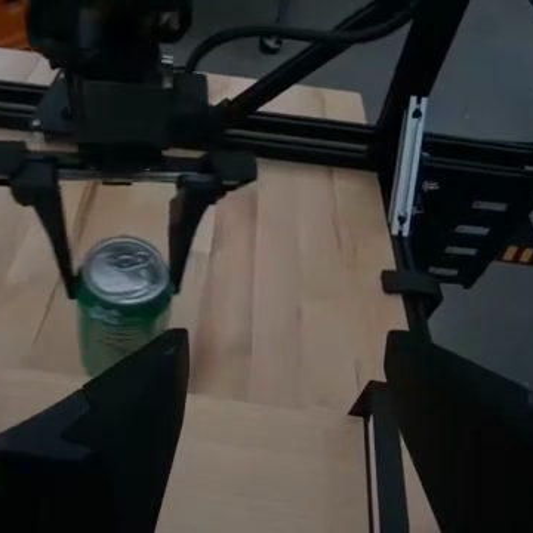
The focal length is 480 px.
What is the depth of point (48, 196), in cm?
28.5
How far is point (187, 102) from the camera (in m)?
0.270
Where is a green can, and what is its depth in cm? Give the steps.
Location: (123, 302)
Edge pixels: (78, 308), (171, 302)
Span in the image = √((171 - 78)² + (308 - 302)²) = 93 px
True span ≈ 5.9 cm
Depth = focal length · true span / span in the image = 480 · 5.9 / 93 = 30.5 cm
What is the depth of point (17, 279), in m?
0.435
